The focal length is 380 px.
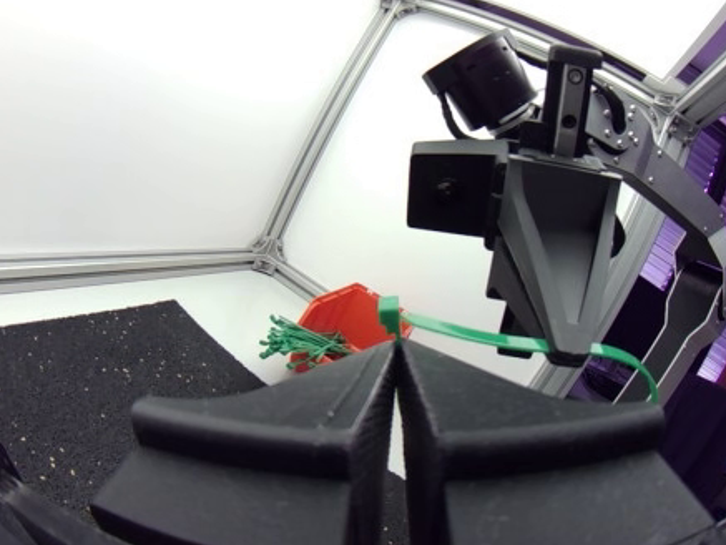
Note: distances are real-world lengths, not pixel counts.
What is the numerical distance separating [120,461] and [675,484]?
38.5 cm

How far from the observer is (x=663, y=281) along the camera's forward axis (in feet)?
6.100

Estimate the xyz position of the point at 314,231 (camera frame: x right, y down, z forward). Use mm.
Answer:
(-115, -96, 889)

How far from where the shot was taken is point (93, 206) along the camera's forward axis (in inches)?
18.50

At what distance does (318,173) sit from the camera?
877 mm

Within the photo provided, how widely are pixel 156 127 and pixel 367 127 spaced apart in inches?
18.96

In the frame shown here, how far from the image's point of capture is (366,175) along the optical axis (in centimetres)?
83.2

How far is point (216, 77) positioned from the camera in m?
0.542

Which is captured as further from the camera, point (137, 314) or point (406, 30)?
point (406, 30)

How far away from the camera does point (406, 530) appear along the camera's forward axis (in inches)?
13.67

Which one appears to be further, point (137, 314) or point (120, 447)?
point (137, 314)

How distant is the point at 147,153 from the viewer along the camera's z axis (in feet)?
1.681

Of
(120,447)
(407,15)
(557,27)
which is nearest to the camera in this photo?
(120,447)

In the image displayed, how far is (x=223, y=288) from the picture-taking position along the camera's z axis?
717 millimetres

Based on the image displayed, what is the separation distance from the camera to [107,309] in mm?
457

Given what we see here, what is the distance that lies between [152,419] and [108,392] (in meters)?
0.394

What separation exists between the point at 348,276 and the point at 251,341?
32.3cm

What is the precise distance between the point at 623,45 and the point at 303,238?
83.1cm

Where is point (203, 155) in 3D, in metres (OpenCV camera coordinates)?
(-0.294, -0.207, 0.620)

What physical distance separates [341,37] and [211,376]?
28.86 inches

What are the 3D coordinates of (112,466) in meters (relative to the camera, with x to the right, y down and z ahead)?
(-0.231, 0.178, 0.254)

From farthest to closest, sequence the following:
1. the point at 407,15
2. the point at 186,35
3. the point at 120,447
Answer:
the point at 407,15
the point at 186,35
the point at 120,447

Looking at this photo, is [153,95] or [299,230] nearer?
[153,95]
